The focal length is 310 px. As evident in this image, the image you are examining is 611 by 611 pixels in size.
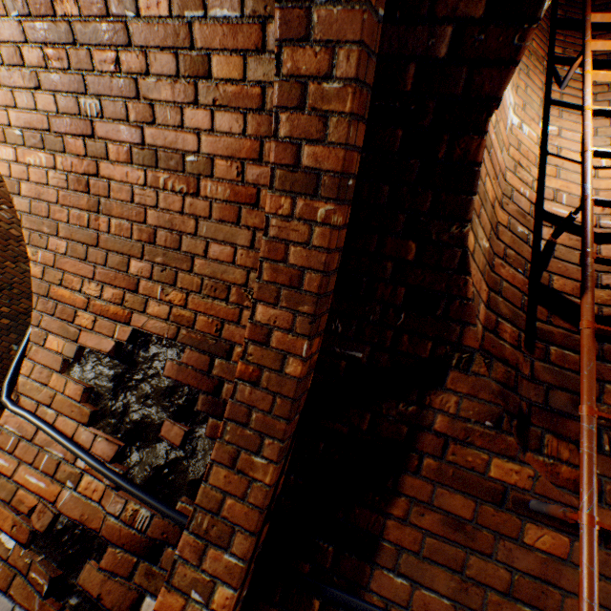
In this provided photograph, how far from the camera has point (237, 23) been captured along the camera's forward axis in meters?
1.11

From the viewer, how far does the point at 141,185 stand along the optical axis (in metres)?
1.54

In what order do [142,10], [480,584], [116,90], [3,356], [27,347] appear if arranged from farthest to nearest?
[3,356] → [27,347] → [116,90] → [142,10] → [480,584]

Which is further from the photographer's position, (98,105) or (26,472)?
(26,472)

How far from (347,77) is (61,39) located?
1432mm

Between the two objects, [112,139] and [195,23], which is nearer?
[195,23]

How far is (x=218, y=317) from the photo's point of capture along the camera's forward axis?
1520 millimetres

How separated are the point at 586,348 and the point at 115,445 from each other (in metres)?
2.05

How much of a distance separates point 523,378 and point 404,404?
1.65 feet

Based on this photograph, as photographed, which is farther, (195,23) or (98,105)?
(98,105)

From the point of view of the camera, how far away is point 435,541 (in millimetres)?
1187

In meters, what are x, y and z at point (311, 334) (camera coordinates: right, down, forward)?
(0.02, 0.11, 1.16)

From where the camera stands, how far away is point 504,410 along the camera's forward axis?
3.86 feet

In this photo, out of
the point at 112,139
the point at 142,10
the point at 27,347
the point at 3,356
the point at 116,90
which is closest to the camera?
the point at 142,10

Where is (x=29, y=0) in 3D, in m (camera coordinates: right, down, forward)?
(-1.22, -1.35, 1.35)

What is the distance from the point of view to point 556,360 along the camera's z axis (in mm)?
1313

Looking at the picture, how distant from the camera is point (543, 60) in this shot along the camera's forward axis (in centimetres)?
210

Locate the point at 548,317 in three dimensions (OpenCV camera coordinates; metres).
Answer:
(1.10, 0.05, 1.39)

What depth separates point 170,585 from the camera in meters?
1.12

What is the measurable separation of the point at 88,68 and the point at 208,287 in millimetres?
1136

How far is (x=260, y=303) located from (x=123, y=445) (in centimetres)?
106

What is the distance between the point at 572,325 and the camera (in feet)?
4.53

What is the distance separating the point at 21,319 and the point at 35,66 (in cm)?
575
